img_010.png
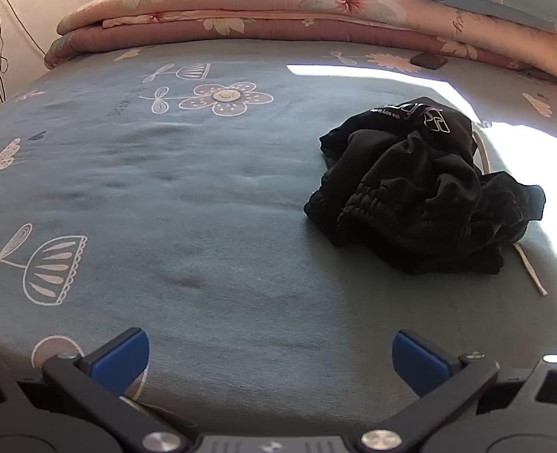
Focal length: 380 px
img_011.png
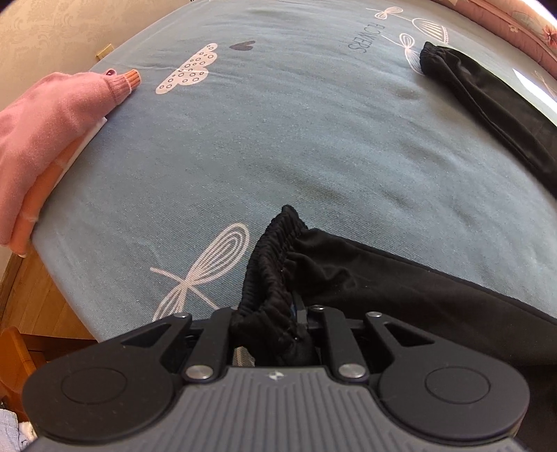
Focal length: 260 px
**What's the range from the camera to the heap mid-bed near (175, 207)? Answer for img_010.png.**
43.7cm

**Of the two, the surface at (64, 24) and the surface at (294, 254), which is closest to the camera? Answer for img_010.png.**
The surface at (294, 254)

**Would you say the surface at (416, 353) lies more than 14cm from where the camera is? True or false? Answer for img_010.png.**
False

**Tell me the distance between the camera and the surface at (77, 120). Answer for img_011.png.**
21.8cm

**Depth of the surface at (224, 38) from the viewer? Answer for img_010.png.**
105.4cm

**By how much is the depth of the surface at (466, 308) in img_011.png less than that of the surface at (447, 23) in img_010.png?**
75.4cm

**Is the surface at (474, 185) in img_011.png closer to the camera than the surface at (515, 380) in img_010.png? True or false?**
False

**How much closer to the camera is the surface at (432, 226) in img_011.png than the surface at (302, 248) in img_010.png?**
18.8cm

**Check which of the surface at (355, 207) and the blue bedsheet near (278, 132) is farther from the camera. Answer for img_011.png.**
The blue bedsheet near (278, 132)

